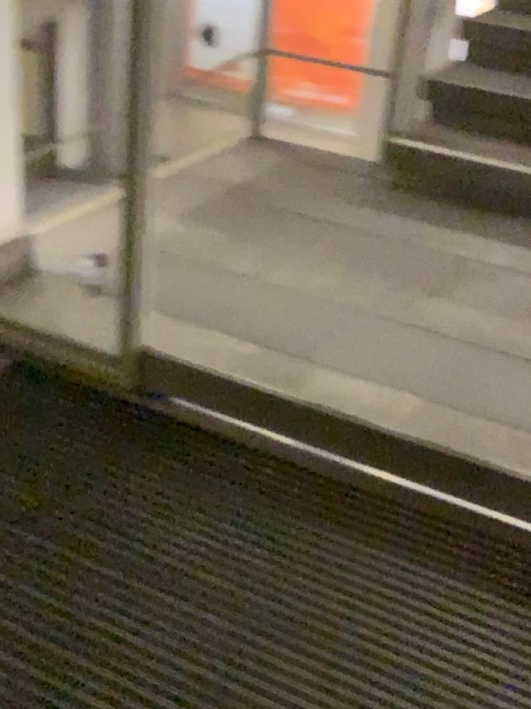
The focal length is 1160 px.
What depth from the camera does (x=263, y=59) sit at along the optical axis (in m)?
4.42

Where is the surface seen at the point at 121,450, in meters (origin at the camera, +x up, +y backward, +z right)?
(-0.21, -2.51, -0.31)

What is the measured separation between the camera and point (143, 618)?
2030 millimetres

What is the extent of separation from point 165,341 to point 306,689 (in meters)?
1.25

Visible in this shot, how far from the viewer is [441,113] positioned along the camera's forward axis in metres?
4.35

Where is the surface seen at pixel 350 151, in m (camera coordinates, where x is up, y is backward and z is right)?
(0.76, -4.44, 0.32)

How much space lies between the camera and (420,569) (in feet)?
7.31

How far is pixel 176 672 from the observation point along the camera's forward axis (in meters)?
1.92

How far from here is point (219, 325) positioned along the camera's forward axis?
309 cm

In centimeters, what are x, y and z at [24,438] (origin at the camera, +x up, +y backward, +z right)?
(-18, -251, -52)

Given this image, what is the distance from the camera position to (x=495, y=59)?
4431 millimetres

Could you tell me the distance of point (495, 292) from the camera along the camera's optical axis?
11.3 feet

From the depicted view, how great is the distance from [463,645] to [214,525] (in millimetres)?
543

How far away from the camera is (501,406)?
2819 millimetres

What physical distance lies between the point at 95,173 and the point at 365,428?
2.12 metres
